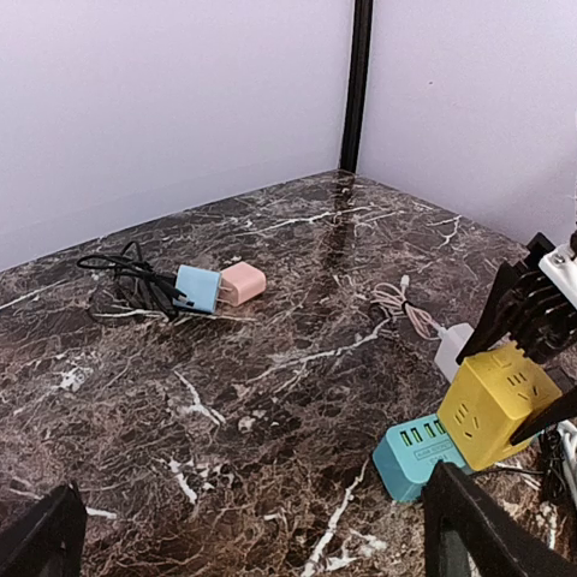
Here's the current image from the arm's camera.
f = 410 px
Suppose the picture is rotated 360 degrees. Which side of the gripper would the teal USB block near (x=412, y=445) then be on, left or right?

Right.

Suppose the picture is mirrored left-to-right. Is the pink charger then to the left or right of the yellow cube socket?

Right.

Would the yellow cube socket need a longer hook than the pink charger to pull it in to the camera?

No.

Would the pink charger need a longer hook than the yellow cube socket to pull it in to the camera?

Yes.

Which way, rightward or leftward in the camera's view, must the pink charger be slid to knock into the teal USB block near (x=412, y=445)?

Rightward.

